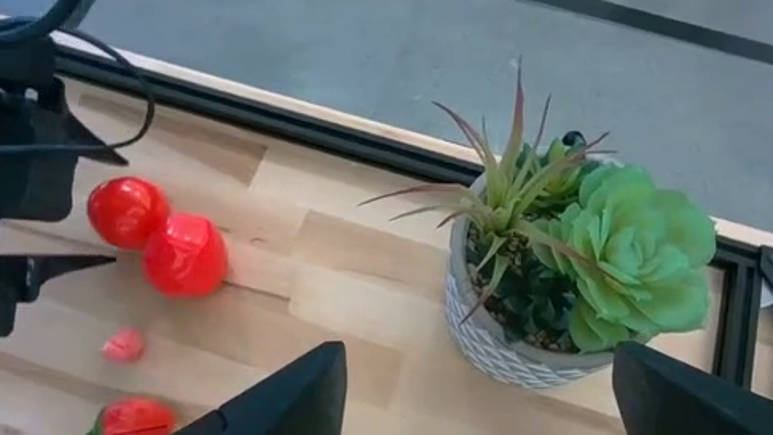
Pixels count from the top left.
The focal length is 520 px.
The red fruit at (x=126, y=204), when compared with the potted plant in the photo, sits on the left.
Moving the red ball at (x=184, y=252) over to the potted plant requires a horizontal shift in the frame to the right.
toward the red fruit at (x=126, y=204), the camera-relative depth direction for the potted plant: farther
